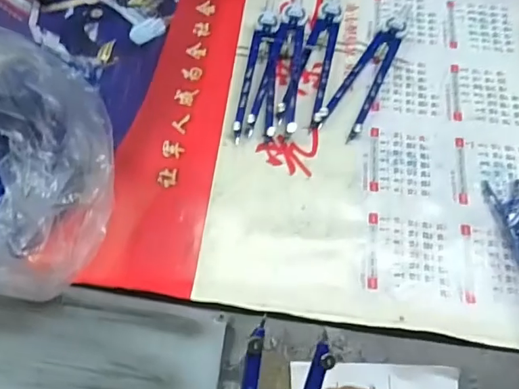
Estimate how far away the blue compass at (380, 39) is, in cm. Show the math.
Edges: (406, 6), (321, 124)
Real size ~ 13.2 cm
Apparent size = sqrt((406 - 321)**2 + (124 - 6)**2) = 145 px
Focal length ~ 500 px
Depth = focal length * real size / apparent size = 500 * 13.2 / 145 = 45.5 cm
